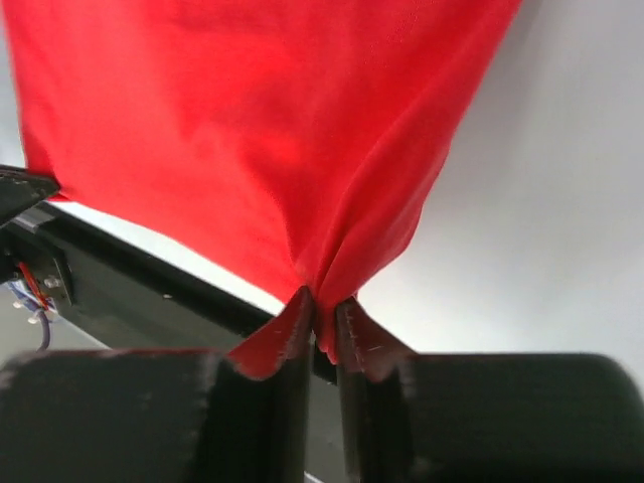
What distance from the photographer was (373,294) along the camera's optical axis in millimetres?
233

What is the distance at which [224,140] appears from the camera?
0.216 m

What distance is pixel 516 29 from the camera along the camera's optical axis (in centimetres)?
14.0

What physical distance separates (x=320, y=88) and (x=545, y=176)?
0.103m

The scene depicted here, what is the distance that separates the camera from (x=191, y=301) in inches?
12.28

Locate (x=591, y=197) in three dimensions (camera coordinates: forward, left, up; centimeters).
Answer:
(15.4, -10.8, 1.7)

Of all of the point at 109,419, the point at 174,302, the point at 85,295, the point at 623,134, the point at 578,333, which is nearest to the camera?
the point at 109,419

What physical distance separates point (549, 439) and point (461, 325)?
194 mm

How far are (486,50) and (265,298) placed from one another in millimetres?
210

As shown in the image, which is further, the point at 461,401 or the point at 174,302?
the point at 174,302

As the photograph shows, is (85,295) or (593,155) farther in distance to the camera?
(85,295)

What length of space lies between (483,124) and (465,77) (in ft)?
0.086

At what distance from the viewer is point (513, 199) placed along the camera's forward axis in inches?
6.64

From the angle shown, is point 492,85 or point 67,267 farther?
point 67,267

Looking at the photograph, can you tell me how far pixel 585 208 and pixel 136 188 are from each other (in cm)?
26.6

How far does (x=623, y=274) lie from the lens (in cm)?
16.1

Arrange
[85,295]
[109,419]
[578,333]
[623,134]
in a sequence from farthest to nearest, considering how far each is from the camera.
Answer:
1. [85,295]
2. [578,333]
3. [623,134]
4. [109,419]

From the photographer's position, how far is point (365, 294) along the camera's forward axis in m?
0.237

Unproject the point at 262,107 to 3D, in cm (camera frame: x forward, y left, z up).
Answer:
(19.7, 3.1, 6.7)

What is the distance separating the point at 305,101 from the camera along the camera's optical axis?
0.182 meters

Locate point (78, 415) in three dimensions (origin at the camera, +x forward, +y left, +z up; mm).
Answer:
(30, 19, -14)

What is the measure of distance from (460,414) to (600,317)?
185mm

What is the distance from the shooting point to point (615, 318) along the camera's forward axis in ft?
0.559
